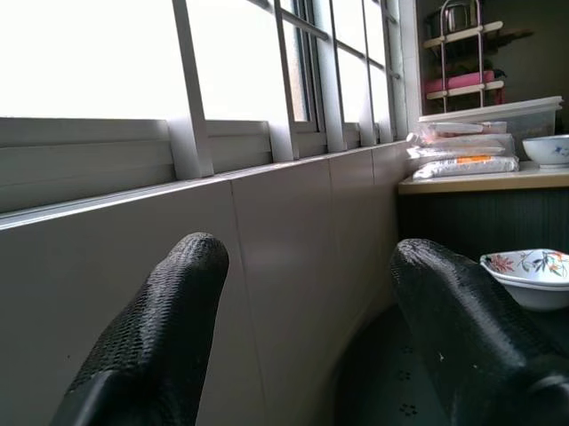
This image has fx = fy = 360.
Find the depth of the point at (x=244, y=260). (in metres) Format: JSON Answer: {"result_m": 0.290}
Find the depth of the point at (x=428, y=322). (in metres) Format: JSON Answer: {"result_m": 0.081}
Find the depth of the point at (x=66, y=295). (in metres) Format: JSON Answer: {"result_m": 0.169}
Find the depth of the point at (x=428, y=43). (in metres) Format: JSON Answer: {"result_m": 1.178}
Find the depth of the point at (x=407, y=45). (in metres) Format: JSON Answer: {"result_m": 1.140}
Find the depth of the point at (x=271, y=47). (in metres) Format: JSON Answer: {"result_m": 0.462}
